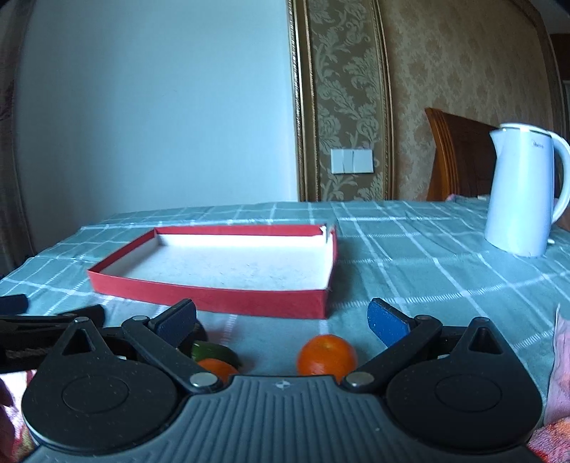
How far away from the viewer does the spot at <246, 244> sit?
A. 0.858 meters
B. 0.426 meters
B. 0.426 meters
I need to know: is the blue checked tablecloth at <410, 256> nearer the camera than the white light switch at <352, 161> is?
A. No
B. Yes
B. Yes
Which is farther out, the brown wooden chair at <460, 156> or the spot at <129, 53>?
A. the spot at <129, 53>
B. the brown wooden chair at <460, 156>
B. the brown wooden chair at <460, 156>
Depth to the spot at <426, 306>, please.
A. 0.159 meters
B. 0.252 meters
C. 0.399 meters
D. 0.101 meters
B. 0.252 meters
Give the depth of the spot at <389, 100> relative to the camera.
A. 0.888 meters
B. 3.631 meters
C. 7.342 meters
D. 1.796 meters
A. 0.888 meters
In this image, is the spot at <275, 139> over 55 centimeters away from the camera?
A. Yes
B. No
A. Yes
